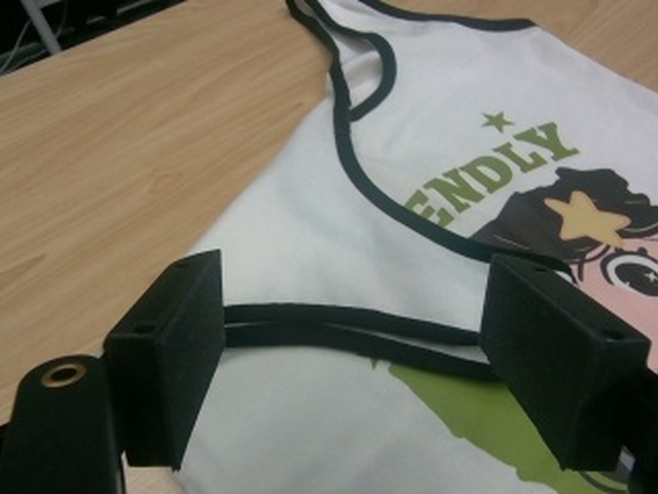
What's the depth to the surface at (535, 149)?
0.253 m, roughly.

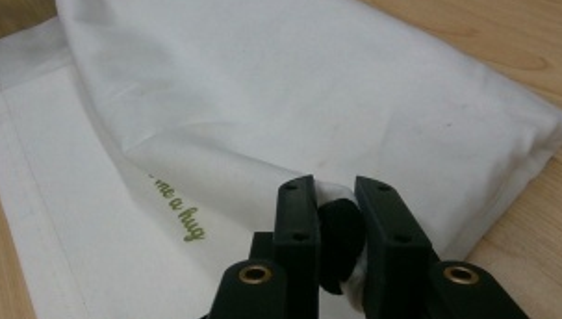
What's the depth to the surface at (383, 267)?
0.074 m, roughly.

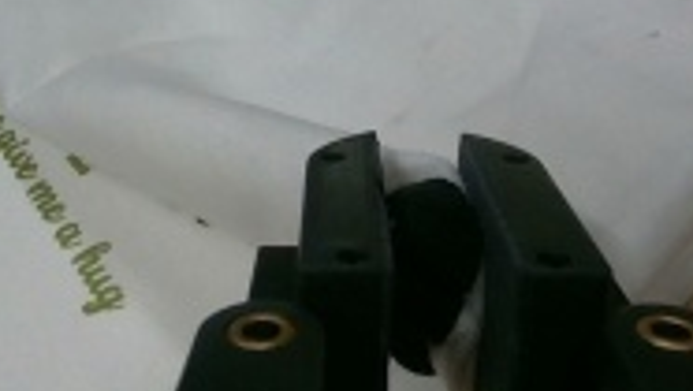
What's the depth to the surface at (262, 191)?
0.143 m, roughly.

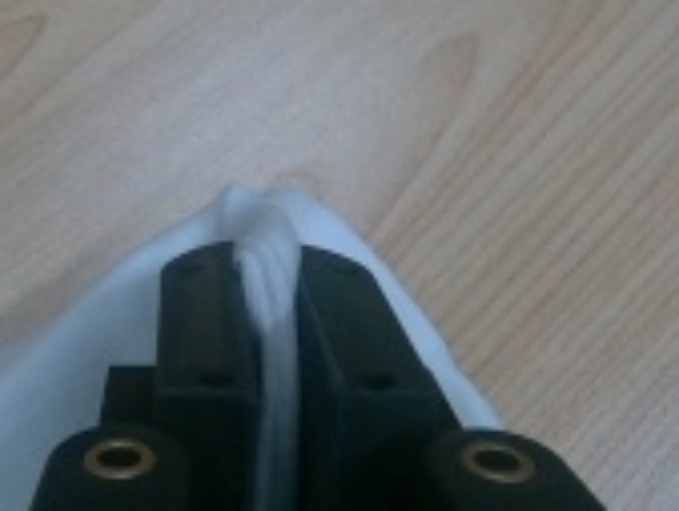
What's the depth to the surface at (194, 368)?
0.079 m, roughly.

